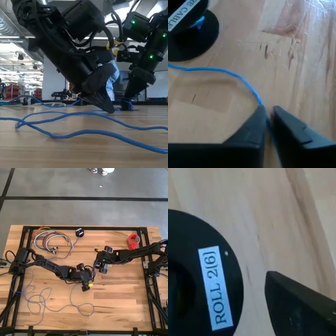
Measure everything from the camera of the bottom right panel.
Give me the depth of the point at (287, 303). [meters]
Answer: 0.090 meters
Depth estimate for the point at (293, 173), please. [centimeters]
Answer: 15.7 centimeters
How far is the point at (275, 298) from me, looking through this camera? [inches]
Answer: 3.9 inches
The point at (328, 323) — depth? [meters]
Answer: 0.069 meters
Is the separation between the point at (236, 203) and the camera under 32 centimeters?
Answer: yes
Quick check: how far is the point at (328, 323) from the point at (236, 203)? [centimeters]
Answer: 8.7 centimeters
